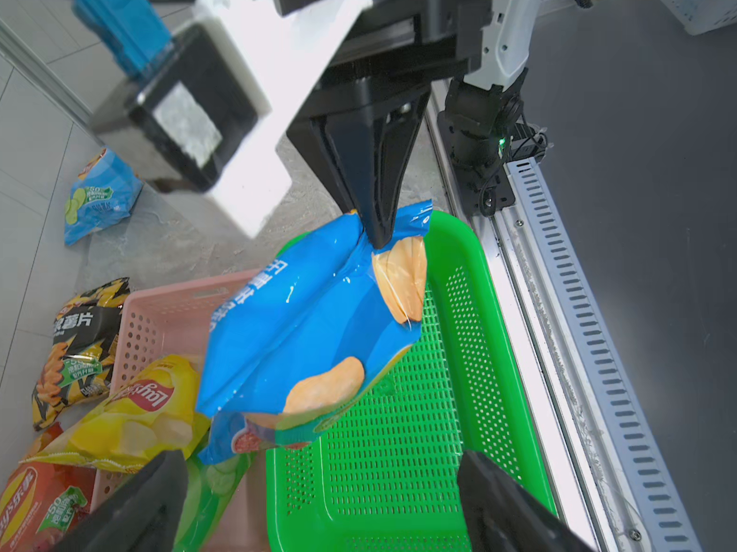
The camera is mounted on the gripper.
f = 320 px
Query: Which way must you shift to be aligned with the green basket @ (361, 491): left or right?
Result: right
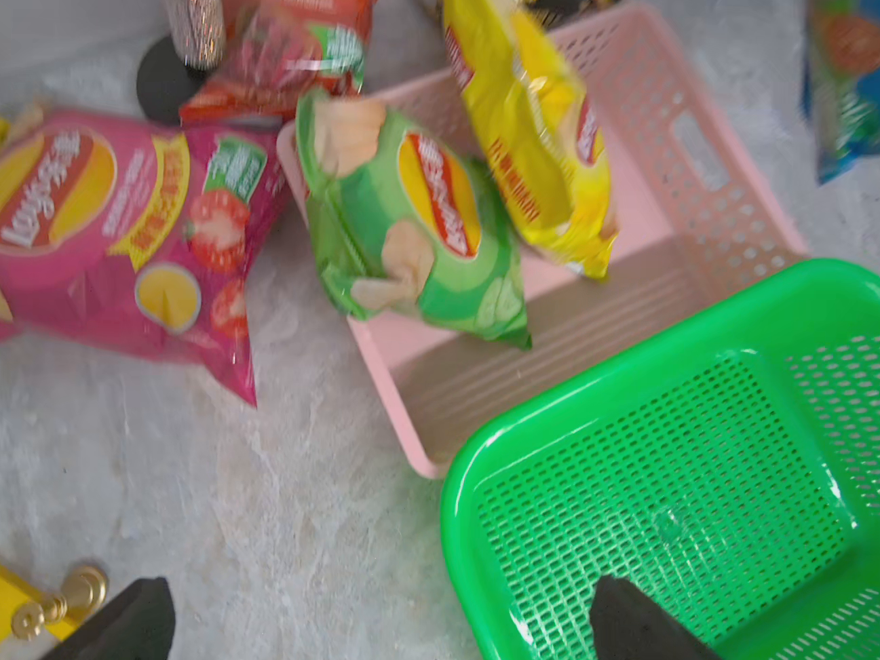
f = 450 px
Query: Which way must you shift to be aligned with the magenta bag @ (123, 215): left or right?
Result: left
